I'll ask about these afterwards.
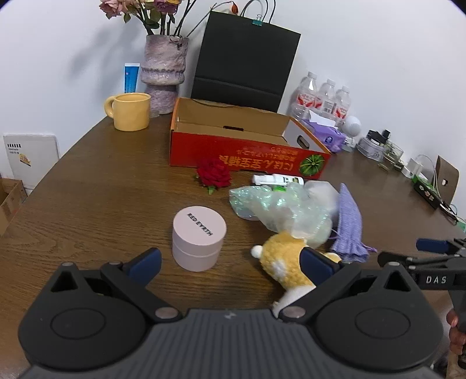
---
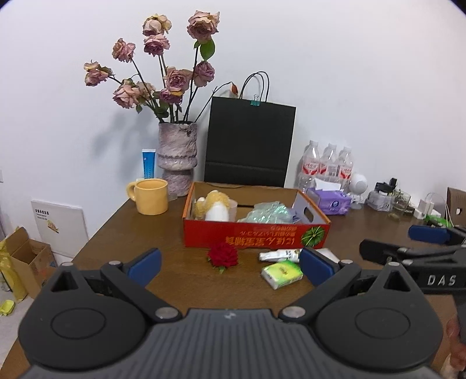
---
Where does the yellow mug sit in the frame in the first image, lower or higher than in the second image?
Higher
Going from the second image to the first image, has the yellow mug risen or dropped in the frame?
Risen
